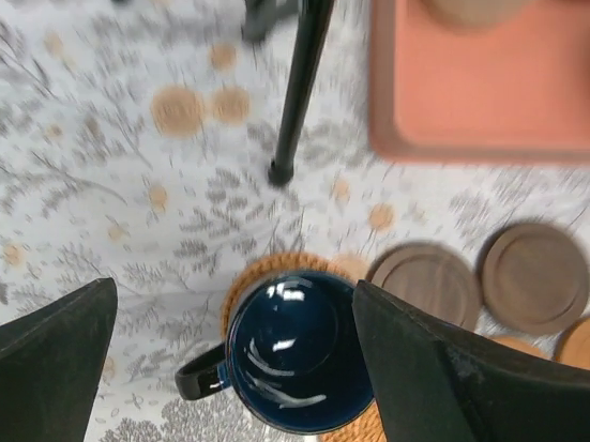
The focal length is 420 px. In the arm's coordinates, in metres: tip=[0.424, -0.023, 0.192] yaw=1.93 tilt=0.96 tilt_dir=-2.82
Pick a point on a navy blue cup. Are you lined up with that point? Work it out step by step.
Navy blue cup: pixel (291, 360)
Spot straight below the gripper: (224, 282)
Error right in the image ≈ 0.049 m
Error up in the image ≈ -0.055 m
Image right, in the arm's axes = (cos(yaw), sin(yaw)) = (cos(1.93), sin(1.93)) = (-0.352, 0.936)
Image up, in the arm's axes = (-sin(yaw), cos(yaw)) = (-0.936, -0.352)
Move = error right × image right + error up × image up = 0.049 × (-0.352, 0.936) + (-0.055) × (-0.936, -0.352) = (0.034, 0.065) m
Goal = tip + move = (0.424, -0.023) + (0.034, 0.065) = (0.458, 0.042) m
Distance to move = √(0.034² + 0.065²) = 0.073 m
Lined up (within 0.02 m)? 0.073 ≥ 0.02, so no
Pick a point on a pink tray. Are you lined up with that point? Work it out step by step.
Pink tray: pixel (500, 94)
Spot straight below the gripper: (224, 282)
Error right in the image ≈ 0.205 m
Error up in the image ≈ 0.143 m
Image right, in the arm's axes = (cos(yaw), sin(yaw)) = (cos(1.93), sin(1.93)) = (-0.352, 0.936)
Image up, in the arm's axes = (-sin(yaw), cos(yaw)) = (-0.936, -0.352)
Move = error right × image right + error up × image up = 0.205 × (-0.352, 0.936) + 0.143 × (-0.936, -0.352) = (-0.206, 0.142) m
Goal = tip + move = (0.424, -0.023) + (-0.206, 0.142) = (0.218, 0.119) m
Distance to move = √((-0.206)² + 0.142²) = 0.250 m
Lined up (within 0.02 m)? 0.250 ≥ 0.02, so no
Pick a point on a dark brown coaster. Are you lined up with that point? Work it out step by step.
Dark brown coaster: pixel (533, 269)
Spot straight below the gripper: (224, 282)
Error right in the image ≈ 0.237 m
Error up in the image ≈ 0.012 m
Image right, in the arm's axes = (cos(yaw), sin(yaw)) = (cos(1.93), sin(1.93)) = (-0.352, 0.936)
Image up, in the arm's axes = (-sin(yaw), cos(yaw)) = (-0.936, -0.352)
Move = error right × image right + error up × image up = 0.237 × (-0.352, 0.936) + 0.012 × (-0.936, -0.352) = (-0.095, 0.218) m
Goal = tip + move = (0.424, -0.023) + (-0.095, 0.218) = (0.329, 0.195) m
Distance to move = √((-0.095)² + 0.218²) = 0.238 m
Lined up (within 0.02 m)? 0.238 ≥ 0.02, so no
